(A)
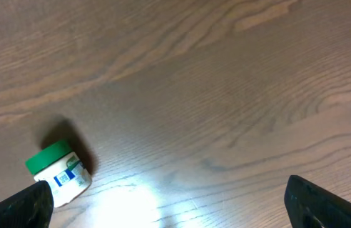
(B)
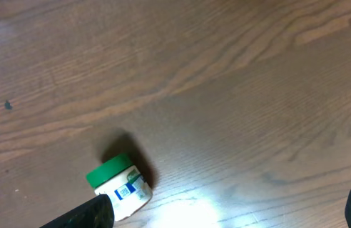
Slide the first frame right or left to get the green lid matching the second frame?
right
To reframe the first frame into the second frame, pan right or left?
left
